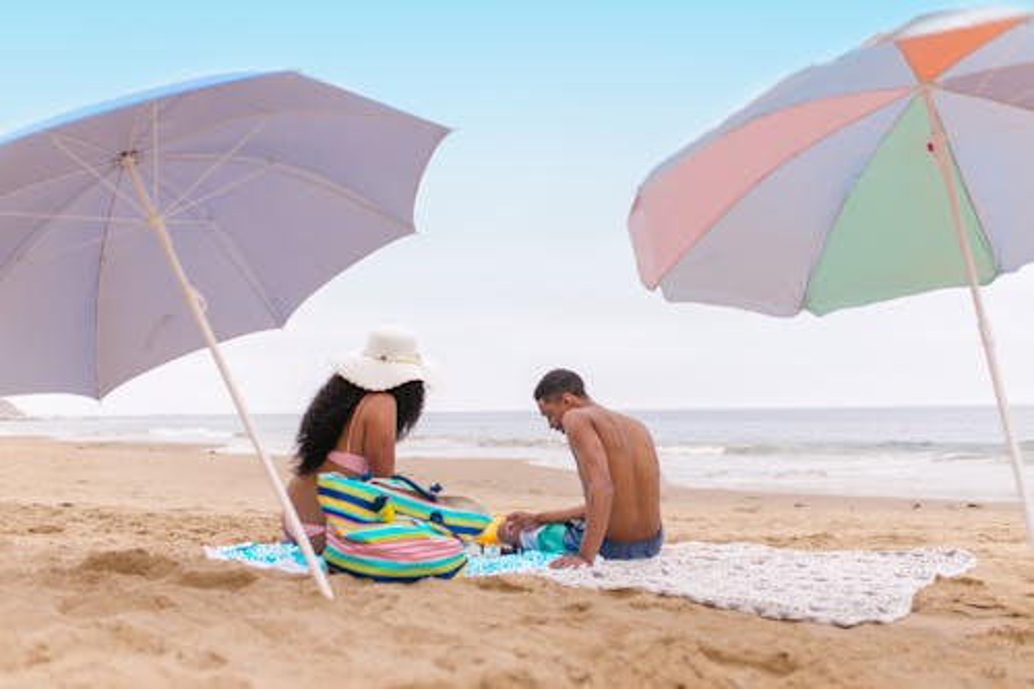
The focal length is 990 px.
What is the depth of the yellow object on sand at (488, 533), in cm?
537.5
